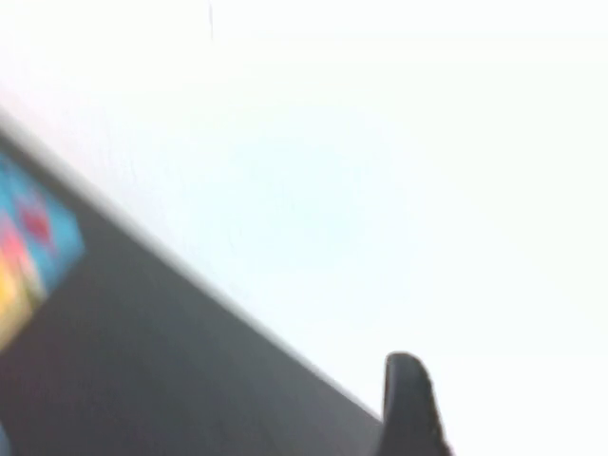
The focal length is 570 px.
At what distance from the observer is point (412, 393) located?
9.7cm

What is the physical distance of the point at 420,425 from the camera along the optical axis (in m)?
0.087

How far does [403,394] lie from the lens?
0.314 feet
